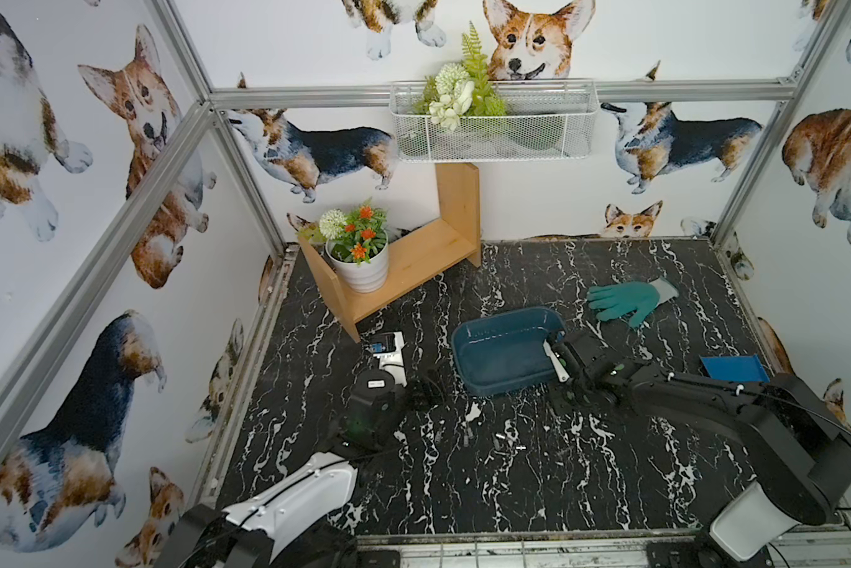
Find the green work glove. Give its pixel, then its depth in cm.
(639, 300), 110.1 cm
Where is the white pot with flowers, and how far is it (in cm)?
(356, 240), 94.4 cm
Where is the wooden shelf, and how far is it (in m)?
(423, 251), 1.162 m
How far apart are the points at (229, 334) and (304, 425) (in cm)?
29.8
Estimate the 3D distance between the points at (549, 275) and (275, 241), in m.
0.726
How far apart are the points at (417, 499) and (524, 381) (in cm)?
29.5
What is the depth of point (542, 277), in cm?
117.6
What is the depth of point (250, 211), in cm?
113.6
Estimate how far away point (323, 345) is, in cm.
104.7
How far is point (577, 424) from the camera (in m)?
0.922
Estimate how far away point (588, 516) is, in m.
0.814
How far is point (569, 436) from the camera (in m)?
0.904
